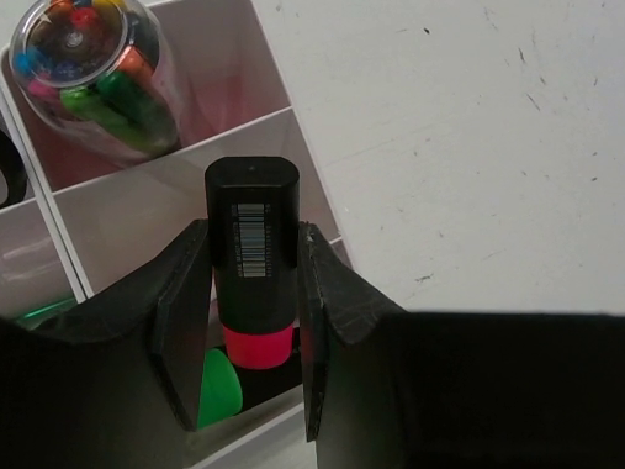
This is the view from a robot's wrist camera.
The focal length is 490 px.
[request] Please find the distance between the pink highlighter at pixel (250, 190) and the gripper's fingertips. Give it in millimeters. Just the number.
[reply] 27
